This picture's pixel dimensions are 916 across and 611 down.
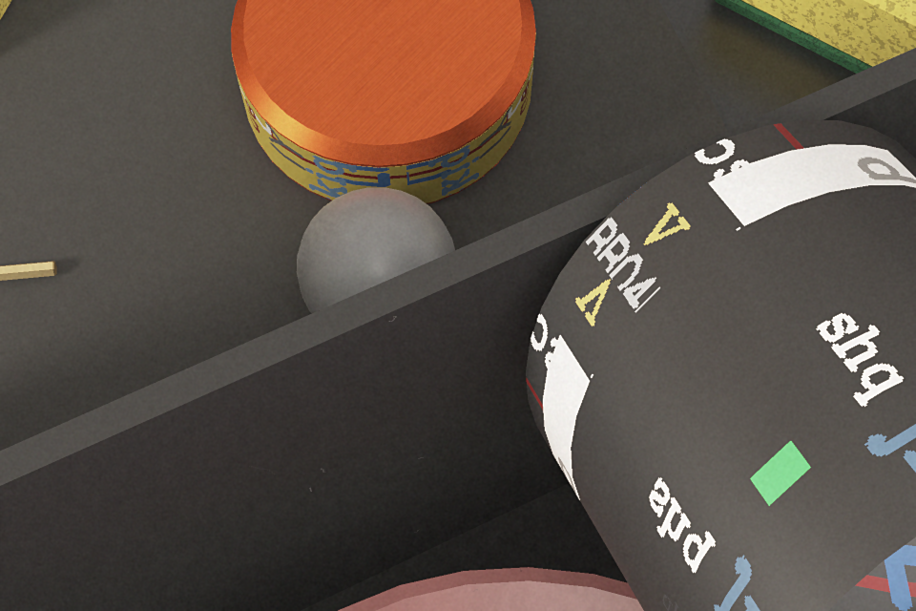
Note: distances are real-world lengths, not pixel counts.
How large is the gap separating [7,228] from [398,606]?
0.197 meters

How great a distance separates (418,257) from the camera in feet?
1.264

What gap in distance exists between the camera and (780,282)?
214mm

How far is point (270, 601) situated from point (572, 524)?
0.272 ft

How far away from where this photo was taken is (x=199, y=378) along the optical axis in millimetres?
235

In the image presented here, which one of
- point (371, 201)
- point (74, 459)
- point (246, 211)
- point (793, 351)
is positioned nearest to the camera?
point (793, 351)

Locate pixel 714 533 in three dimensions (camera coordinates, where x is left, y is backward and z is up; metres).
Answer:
(-0.035, -0.205, -0.031)

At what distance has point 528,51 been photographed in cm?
41.6

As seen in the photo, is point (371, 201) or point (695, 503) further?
point (371, 201)

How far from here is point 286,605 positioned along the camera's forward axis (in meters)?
0.376

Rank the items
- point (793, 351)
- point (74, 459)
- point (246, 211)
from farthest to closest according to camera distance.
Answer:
point (246, 211) → point (74, 459) → point (793, 351)

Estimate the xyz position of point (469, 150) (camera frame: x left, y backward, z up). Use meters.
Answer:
(-0.003, -0.412, 0.042)

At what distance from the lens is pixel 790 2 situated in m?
0.440

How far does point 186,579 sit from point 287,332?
0.328ft

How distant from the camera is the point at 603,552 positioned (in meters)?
0.393

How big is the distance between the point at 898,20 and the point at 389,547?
203 millimetres

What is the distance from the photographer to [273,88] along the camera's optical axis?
0.409 metres

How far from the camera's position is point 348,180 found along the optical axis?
1.360ft

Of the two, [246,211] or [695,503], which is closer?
[695,503]

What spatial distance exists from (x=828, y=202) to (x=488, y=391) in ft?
0.312

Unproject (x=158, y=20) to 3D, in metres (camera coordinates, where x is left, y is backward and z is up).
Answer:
(0.091, -0.458, 0.087)

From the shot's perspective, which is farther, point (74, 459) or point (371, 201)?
point (371, 201)

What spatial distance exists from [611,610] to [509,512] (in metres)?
0.097
